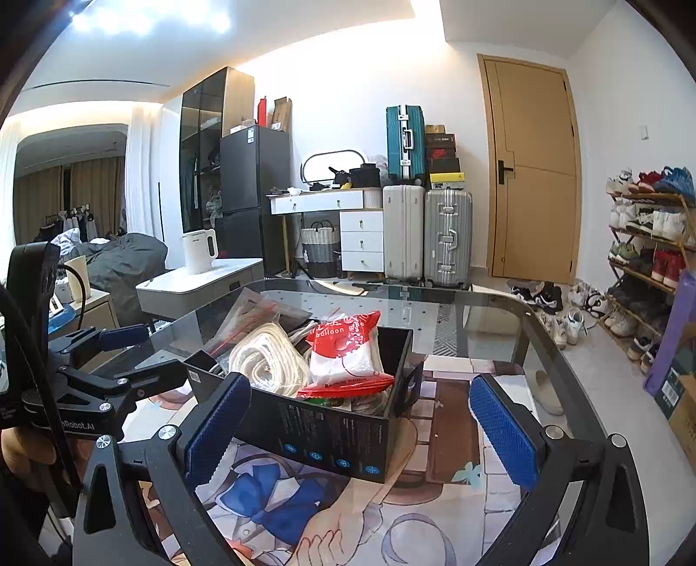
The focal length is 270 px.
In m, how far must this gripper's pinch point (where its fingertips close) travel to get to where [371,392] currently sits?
0.044

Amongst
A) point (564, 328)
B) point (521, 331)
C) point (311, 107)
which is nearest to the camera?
point (521, 331)

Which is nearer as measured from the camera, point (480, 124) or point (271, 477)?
point (271, 477)

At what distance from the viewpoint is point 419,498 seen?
0.148m

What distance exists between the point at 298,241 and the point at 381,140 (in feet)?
4.024

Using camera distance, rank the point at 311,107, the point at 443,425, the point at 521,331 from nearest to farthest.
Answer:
the point at 443,425 < the point at 521,331 < the point at 311,107

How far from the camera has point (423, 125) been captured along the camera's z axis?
5.356 feet

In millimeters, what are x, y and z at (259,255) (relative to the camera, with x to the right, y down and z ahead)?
(-912, -419, 2263)

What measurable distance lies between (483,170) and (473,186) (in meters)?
0.184

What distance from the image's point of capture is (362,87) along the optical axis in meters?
1.907

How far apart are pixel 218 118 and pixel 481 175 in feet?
8.750

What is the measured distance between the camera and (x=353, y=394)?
0.166 meters

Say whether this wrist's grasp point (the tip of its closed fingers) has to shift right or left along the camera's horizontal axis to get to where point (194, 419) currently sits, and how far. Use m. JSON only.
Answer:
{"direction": "left", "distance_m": 0.053}

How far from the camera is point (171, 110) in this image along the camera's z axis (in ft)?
6.713

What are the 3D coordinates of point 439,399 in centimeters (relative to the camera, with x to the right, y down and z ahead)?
(8.0, 10.0, 25.2)

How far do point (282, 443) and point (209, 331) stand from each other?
319 millimetres

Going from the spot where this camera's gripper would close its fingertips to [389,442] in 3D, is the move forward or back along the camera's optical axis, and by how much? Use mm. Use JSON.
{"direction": "forward", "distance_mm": 24}

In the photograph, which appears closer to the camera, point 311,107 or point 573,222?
point 573,222

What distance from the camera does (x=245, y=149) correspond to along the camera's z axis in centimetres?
195.5

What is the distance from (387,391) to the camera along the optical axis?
7.17 inches

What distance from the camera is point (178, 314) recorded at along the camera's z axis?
0.988 meters

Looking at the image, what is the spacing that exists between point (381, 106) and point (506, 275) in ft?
6.349

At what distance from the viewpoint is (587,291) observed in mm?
1449

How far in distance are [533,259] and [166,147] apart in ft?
14.028

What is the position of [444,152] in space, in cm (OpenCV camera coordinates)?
(62.5, -112.2, 171.5)

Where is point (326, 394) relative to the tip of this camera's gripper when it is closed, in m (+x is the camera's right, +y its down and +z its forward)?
(-0.024, 0.024, 0.038)

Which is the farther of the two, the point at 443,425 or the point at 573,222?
the point at 573,222
